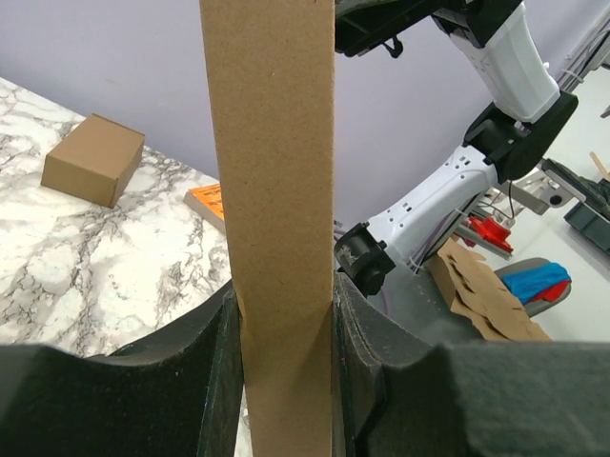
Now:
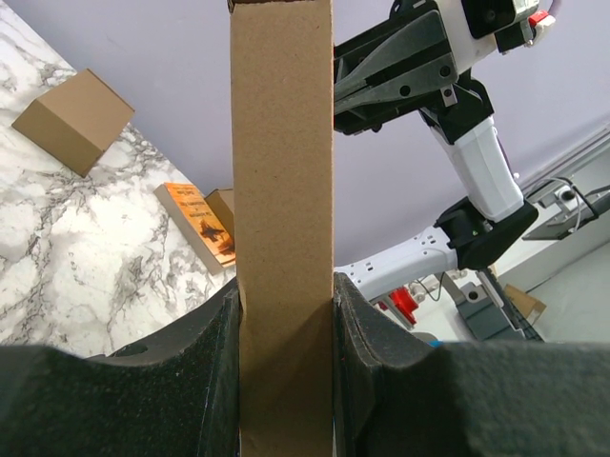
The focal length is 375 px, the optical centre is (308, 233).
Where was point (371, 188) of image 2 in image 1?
[397, 124]
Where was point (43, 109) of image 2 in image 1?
[56, 161]
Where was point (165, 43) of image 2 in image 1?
[152, 63]
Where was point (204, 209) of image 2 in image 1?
hidden
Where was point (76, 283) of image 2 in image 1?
[120, 299]
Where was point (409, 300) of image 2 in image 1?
[497, 228]
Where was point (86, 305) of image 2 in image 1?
[132, 315]
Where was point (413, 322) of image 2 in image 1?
[509, 250]
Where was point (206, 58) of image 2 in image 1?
[191, 61]
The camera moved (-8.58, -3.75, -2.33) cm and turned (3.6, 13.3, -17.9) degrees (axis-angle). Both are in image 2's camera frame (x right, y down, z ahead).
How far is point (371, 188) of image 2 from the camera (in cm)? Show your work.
Same point in image 1: (397, 124)
Lens distortion: small
Corrected for the turn = (397, 124) rotated by (-3.6, -13.3, 17.9) degrees = (333, 170)
Disparity in x = 333 - 371 = -38 px
Pixels from centre = 333 - 308 = 25 px
Depth = (focal length * move right - pixels from centre * move ahead) / disparity = (375 * (-8.58) - 25 * (-2.33)) / (-38) = (-3217.5 - (-58.25)) / (-38) = -3159.25 / (-38) = 83.1 cm
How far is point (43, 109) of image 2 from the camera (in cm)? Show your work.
Same point in image 1: (56, 161)
Lens distortion: small
Corrected for the turn = (56, 161) rotated by (-3.6, -13.3, 17.9) degrees = (-47, 70)
Disparity in x = -47 - 43 = -90 px
Pixels from centre = -47 - 308 = -355 px
Depth = (focal length * move right - pixels from centre * move ahead) / disparity = (375 * (-8.58) - (-355) * (-2.33)) / (-90) = (-3217.5 - 827.15) / (-90) = -4044.65 / (-90) = 44.9 cm
